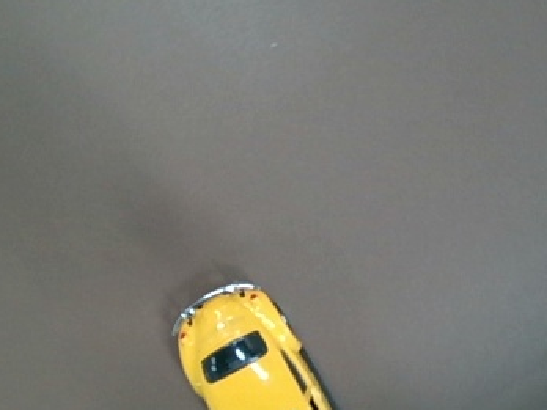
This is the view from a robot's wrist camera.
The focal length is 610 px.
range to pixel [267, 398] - 0.229m.
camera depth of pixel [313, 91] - 0.255m.
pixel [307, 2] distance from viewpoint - 0.254m.
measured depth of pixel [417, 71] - 0.255m.
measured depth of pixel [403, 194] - 0.257m.
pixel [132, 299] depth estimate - 0.257m.
